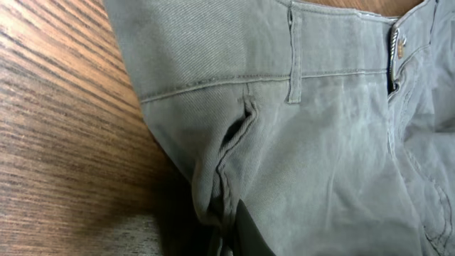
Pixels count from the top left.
Q: The grey cloth at (296,91) — how far ahead of the fingertips along the approach axis? Tell me briefly.
A: About 2.3 inches, forward only.
Q: How should I move — left/right, up/down — so the gripper aims at the grey cloth at (296,91)? Tell me briefly.
A: Go 1.6 inches right and 1.3 inches up.
